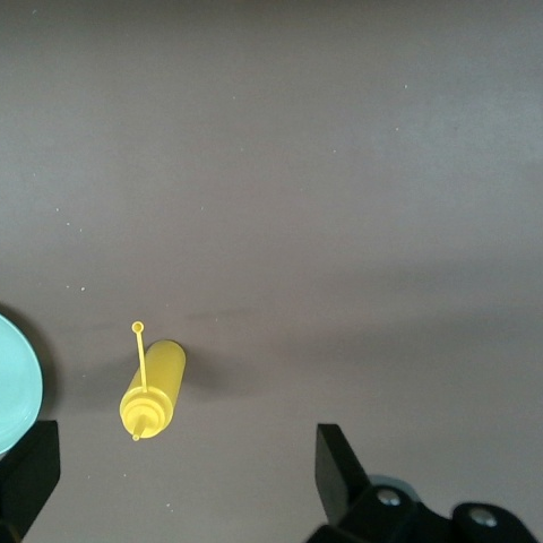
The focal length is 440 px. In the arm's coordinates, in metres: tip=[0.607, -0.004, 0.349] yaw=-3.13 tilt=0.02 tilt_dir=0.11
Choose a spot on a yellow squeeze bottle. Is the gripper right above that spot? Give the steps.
Yellow squeeze bottle: at (152, 395)
Where the gripper would land: (215, 289)
Error right in the image ≈ -0.052 m
Error up in the image ≈ -0.071 m
Image right, in the arm's axes = (cos(yaw), sin(yaw)) = (cos(-3.13), sin(-3.13)) = (-1.000, -0.012)
Image up, in the arm's axes = (-sin(yaw), cos(yaw)) = (0.012, -1.000)
Move = error right · image right + error up · image up = -0.052 · (-1.000, -0.012) + (-0.071) · (0.012, -1.000) = (0.051, 0.072) m
Target = tip + move = (0.607, -0.004) + (0.051, 0.072) = (0.658, 0.068) m
Distance to move = √(0.051² + 0.072²) = 0.088 m
Lined up (within 0.02 m)? 0.088 ≥ 0.02, so no
